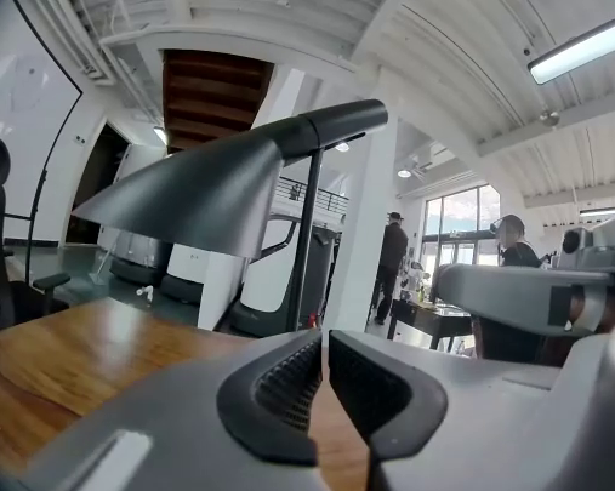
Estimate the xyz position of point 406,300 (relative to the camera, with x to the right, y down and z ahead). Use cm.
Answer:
(78.6, 44.3, 130.2)

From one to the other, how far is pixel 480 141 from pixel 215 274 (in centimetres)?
319.6

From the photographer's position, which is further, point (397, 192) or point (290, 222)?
point (397, 192)

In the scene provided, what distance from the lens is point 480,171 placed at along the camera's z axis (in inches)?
68.48

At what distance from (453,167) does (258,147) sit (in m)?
7.586

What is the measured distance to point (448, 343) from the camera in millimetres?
1532

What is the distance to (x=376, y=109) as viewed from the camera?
178mm

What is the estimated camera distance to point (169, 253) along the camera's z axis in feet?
6.393

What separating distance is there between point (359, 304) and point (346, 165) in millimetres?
6104

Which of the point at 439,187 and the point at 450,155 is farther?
the point at 439,187

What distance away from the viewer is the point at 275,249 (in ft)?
4.850

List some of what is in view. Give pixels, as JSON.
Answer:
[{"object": "shade", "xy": [188, 197]}]

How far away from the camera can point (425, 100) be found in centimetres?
136.0

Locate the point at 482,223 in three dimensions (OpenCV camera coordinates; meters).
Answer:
(5.786, -0.720, 4.523)

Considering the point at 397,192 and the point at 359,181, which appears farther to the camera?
the point at 397,192

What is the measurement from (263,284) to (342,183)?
649.5cm

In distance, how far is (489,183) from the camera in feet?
6.041

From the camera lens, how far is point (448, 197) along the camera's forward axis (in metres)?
6.070
